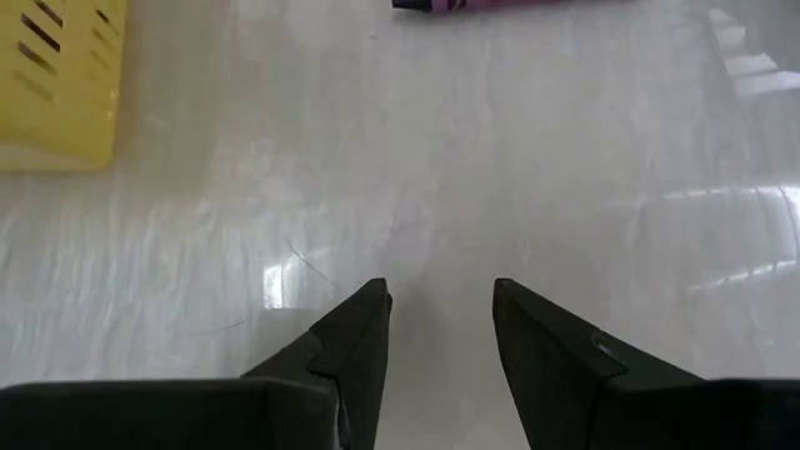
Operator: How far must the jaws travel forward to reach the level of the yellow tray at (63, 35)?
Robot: 0.6 in ahead.
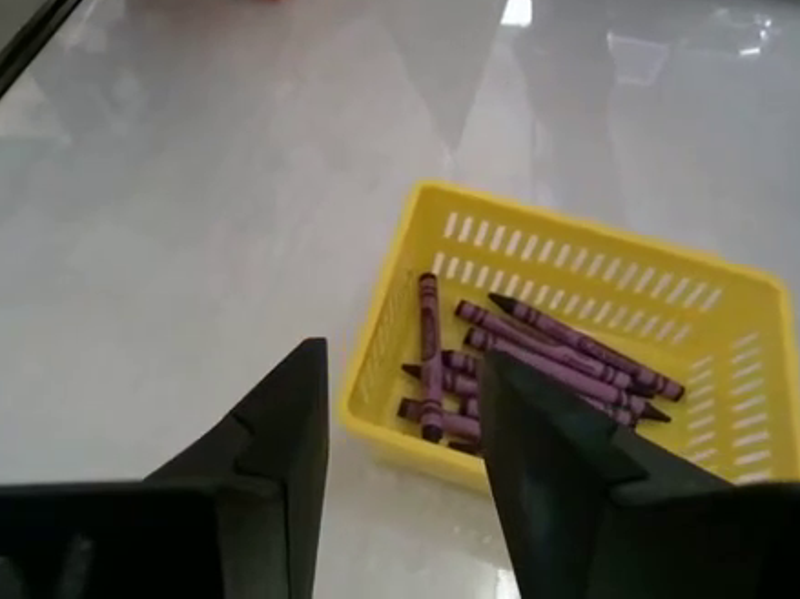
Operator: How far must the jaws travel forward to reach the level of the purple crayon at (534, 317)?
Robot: 5.7 in ahead.
